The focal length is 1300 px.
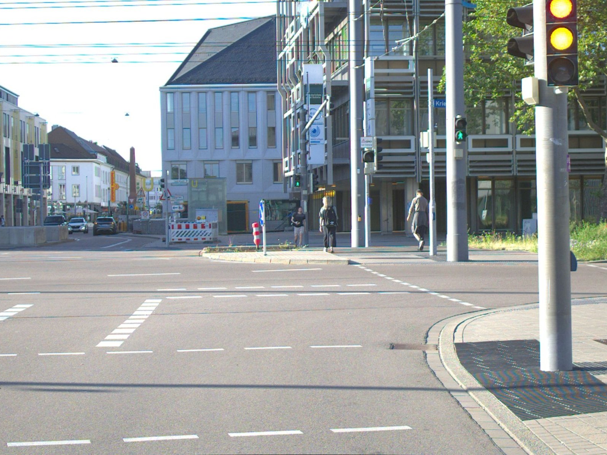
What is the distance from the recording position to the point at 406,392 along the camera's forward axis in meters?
10.4

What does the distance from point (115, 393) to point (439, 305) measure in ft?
31.1

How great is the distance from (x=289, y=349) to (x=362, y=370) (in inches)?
69.9

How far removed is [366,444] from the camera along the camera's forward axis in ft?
26.9

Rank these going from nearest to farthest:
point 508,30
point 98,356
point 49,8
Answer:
point 98,356 < point 49,8 < point 508,30

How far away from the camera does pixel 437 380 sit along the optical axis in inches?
443

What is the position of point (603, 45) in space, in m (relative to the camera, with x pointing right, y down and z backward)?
(12.84, -7.76, -55.74)

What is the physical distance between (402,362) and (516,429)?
364 centimetres

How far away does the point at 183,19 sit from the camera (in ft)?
122

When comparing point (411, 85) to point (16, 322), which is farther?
point (411, 85)

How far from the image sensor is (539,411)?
30.5ft

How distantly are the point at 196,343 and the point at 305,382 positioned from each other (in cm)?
308

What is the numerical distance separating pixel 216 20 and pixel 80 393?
27.9 m

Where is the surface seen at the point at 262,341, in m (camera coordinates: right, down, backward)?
(-0.44, 1.23, -14.06)

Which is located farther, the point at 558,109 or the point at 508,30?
the point at 558,109

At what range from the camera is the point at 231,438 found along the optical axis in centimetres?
844

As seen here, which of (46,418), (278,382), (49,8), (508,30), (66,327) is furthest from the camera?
(508,30)

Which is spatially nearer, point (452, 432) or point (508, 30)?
point (452, 432)

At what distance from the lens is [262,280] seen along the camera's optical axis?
24559mm

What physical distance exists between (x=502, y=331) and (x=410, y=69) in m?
51.4

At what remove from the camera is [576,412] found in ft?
30.4

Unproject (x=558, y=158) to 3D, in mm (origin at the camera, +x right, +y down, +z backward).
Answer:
(13215, -3543, -67493)

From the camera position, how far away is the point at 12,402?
9.86 metres
